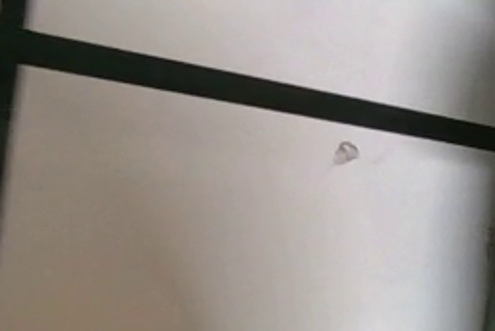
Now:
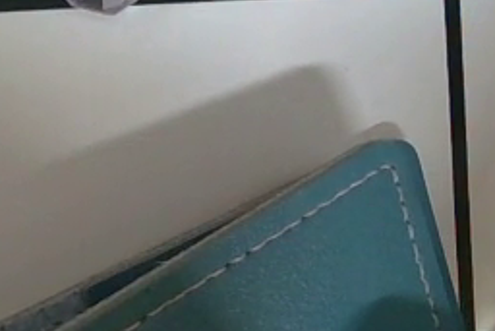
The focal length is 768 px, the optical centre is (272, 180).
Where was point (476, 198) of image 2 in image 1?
out of view
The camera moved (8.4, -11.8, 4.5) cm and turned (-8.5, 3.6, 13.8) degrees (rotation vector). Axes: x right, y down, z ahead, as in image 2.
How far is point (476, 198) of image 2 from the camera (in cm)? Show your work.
Same point in image 1: out of view, so can't triangulate
Depth by eye ≈ 13.9 cm
